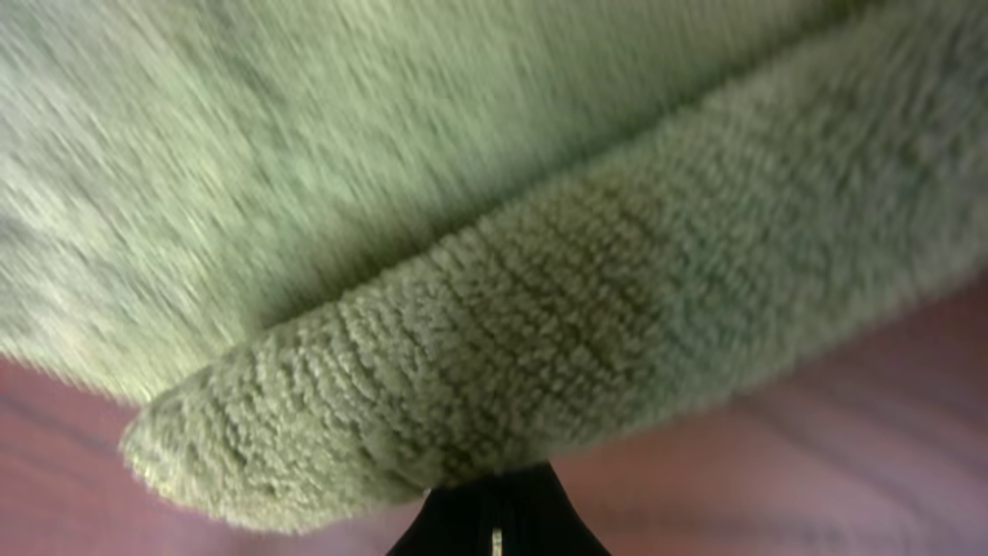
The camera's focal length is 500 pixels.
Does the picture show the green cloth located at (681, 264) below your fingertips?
No
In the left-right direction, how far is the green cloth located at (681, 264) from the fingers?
Right: 3.1 centimeters
